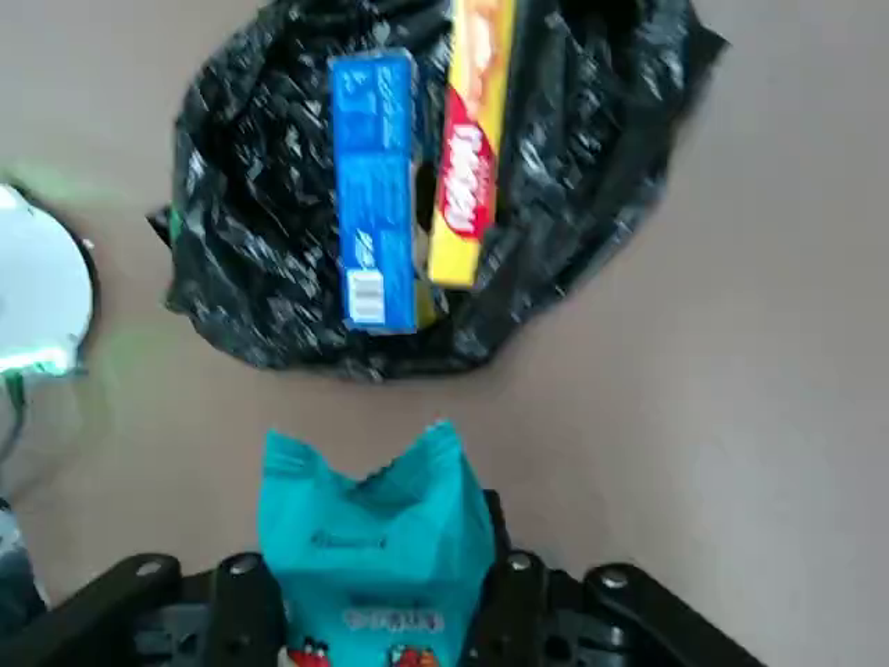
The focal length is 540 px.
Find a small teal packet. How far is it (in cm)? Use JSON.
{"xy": [381, 559], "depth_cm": 9.9}
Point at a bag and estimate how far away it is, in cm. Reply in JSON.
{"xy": [606, 75], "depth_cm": 28.8}
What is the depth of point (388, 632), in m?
0.101
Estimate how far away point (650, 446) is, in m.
0.400
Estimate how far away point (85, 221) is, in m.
0.515
